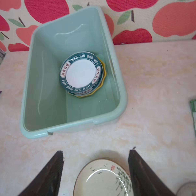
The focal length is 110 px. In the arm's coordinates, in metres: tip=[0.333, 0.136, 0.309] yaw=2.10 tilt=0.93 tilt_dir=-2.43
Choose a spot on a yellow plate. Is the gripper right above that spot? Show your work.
Yellow plate: at (104, 74)
Where the gripper would land: (117, 150)
Gap right in the image ~ -0.024 m
Gap up in the image ~ 0.258 m
Image right, in the arm's axes = (cos(yaw), sin(yaw)) = (cos(2.10), sin(2.10)) = (-0.505, 0.863)
Image up, in the arm's axes = (-sin(yaw), cos(yaw)) = (-0.863, -0.505)
Move = gap right * image right + gap up * image up = -0.024 * (-0.505, 0.863) + 0.258 * (-0.863, -0.505) = (-0.211, -0.151) m
Goal = tip + move = (0.333, 0.136) + (-0.211, -0.151) = (0.122, -0.015) m
Length of the move = sqrt((-0.211)**2 + (-0.151)**2) = 0.259 m
Lined up (within 0.02 m)? 0.259 >= 0.02, so no
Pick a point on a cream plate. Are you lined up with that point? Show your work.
Cream plate: at (101, 179)
Where the gripper would land: (117, 150)
Gap right in the image ~ -0.056 m
Gap up in the image ~ -0.075 m
Image right, in the arm's axes = (cos(yaw), sin(yaw)) = (cos(2.10), sin(2.10)) = (-0.505, 0.863)
Image up, in the arm's axes = (-sin(yaw), cos(yaw)) = (-0.863, -0.505)
Move = gap right * image right + gap up * image up = -0.056 * (-0.505, 0.863) + (-0.075) * (-0.863, -0.505) = (0.093, -0.010) m
Goal = tip + move = (0.333, 0.136) + (0.093, -0.010) = (0.426, 0.126) m
Length of the move = sqrt(0.093**2 + (-0.010)**2) = 0.094 m
Lined up (within 0.02 m)? 0.094 >= 0.02, so no
